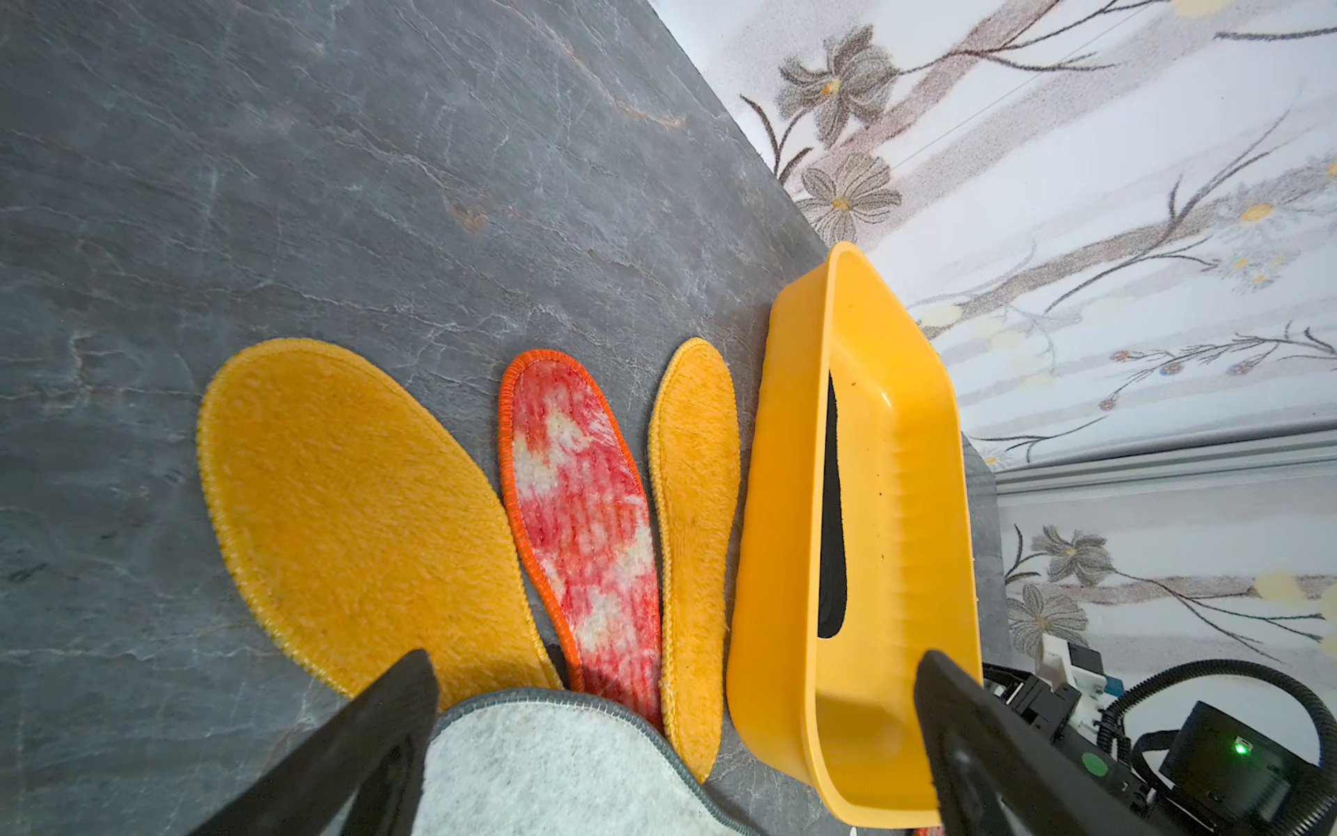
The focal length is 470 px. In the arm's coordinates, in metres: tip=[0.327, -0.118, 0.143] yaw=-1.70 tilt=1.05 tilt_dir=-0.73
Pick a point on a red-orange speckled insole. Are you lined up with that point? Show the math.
Red-orange speckled insole: at (578, 509)
Spot straight below the gripper: (456, 634)
Error right in the picture: about 0.050 m
Error up in the picture: about 0.049 m
Picture right, in the arm's axes = (cos(yaw), sin(yaw)) = (cos(-1.70), sin(-1.70)) = (-0.129, -0.992)
Picture up, in the arm's axes = (-sin(yaw), cos(yaw)) = (0.992, -0.129)
Move = error right * picture right + error up * picture up = 0.050 * (-0.129, -0.992) + 0.049 * (0.992, -0.129) = (0.042, -0.056) m
New position = tip + move = (0.327, -0.118) + (0.042, -0.056) = (0.369, -0.174) m
Distance to move = sqrt(0.042^2 + (-0.056)^2) = 0.070 m
Lined up (within 0.02 m)? 0.070 >= 0.02, so no
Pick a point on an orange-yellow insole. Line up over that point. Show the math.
Orange-yellow insole: at (355, 509)
Spot straight below the gripper: (456, 634)
Error right in the picture: about -0.041 m
Error up in the picture: about 0.040 m
Picture right, in the arm's axes = (cos(yaw), sin(yaw)) = (cos(-1.70), sin(-1.70)) = (-0.129, -0.992)
Picture up, in the arm's axes = (-sin(yaw), cos(yaw)) = (0.992, -0.129)
Move = error right * picture right + error up * picture up = -0.041 * (-0.129, -0.992) + 0.040 * (0.992, -0.129) = (0.045, 0.036) m
New position = tip + move = (0.327, -0.118) + (0.045, 0.036) = (0.372, -0.082) m
Distance to move = sqrt(0.045^2 + 0.036^2) = 0.058 m
Lined up before the move (within 0.02 m)? 0.058 >= 0.02, so no
